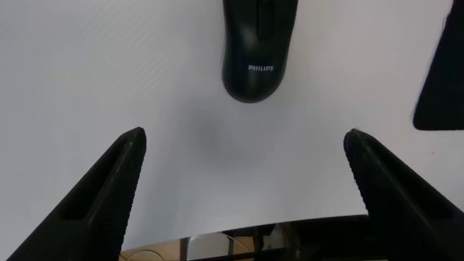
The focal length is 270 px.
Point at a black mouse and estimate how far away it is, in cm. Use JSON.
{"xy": [259, 20], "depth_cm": 19.7}
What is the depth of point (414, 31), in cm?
24.6
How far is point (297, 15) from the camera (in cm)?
22.9
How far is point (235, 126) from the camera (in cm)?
26.4
